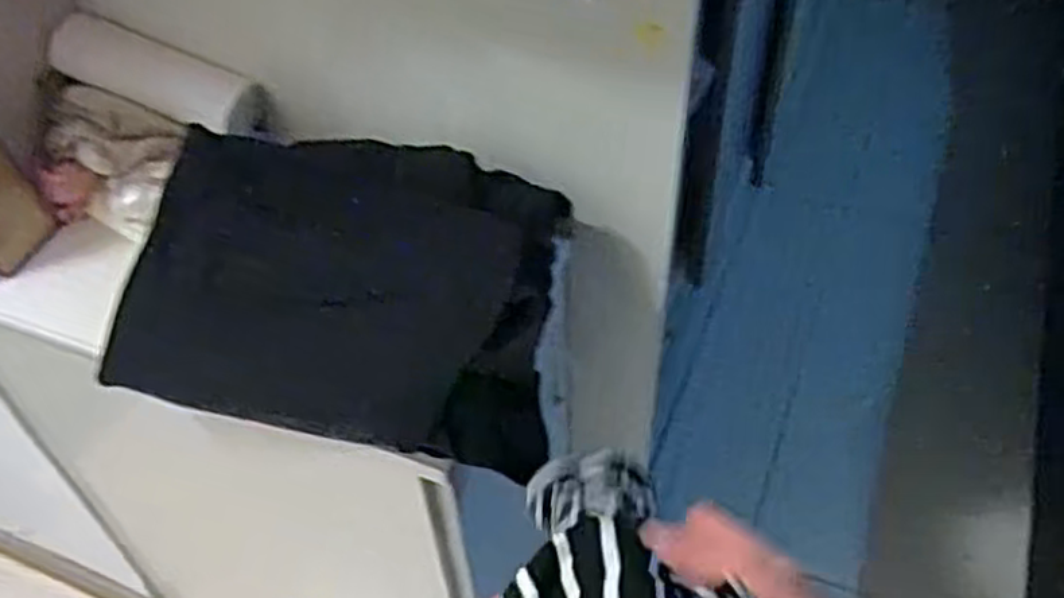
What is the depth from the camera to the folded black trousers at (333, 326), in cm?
78.3
